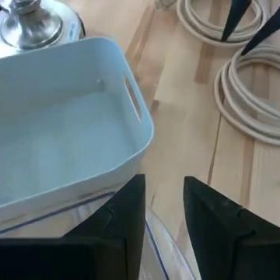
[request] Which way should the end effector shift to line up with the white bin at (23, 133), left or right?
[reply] Left, I think.
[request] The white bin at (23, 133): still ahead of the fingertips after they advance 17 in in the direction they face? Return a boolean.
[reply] false
